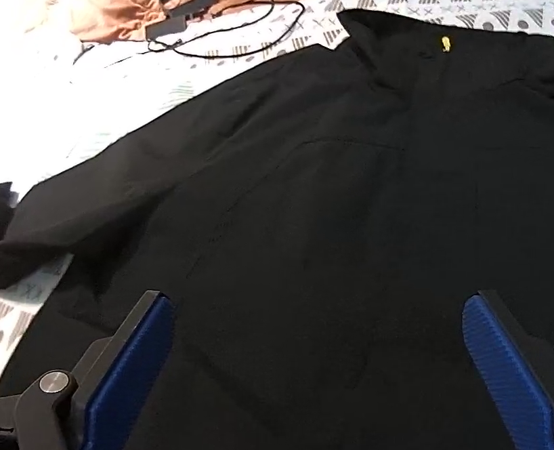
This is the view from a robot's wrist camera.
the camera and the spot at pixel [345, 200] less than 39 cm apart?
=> Yes
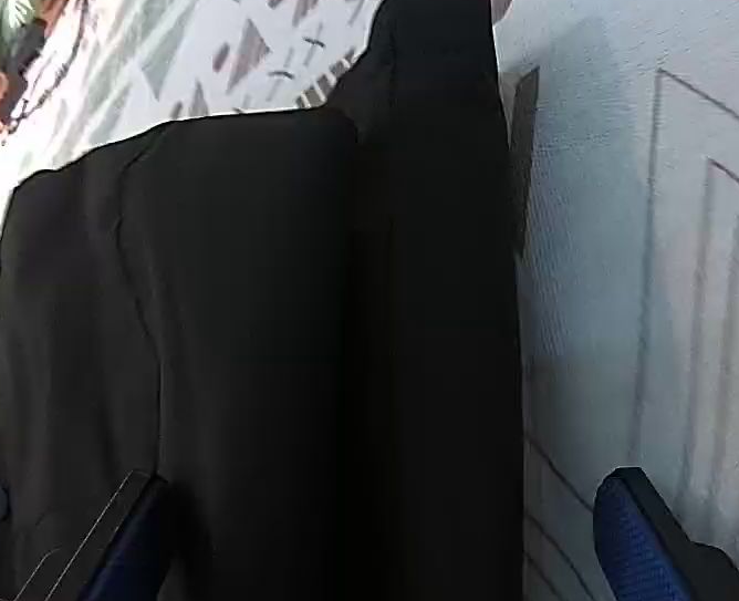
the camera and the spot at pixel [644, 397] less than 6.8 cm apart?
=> No
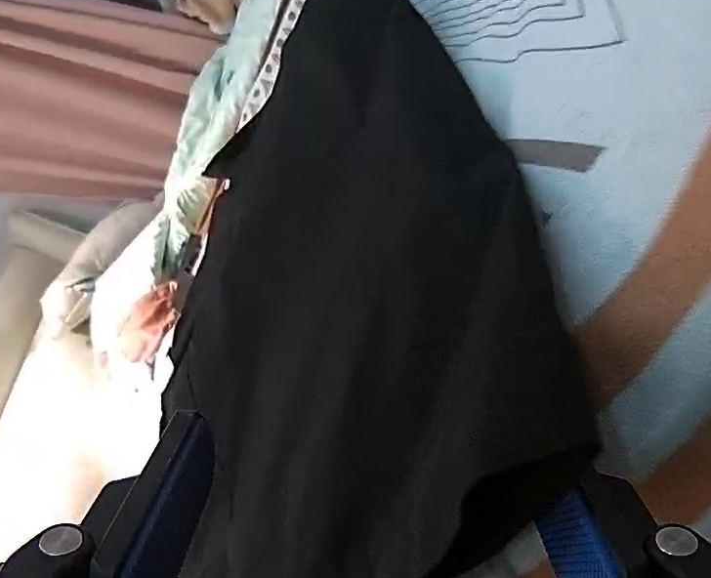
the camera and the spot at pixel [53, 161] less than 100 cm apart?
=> No
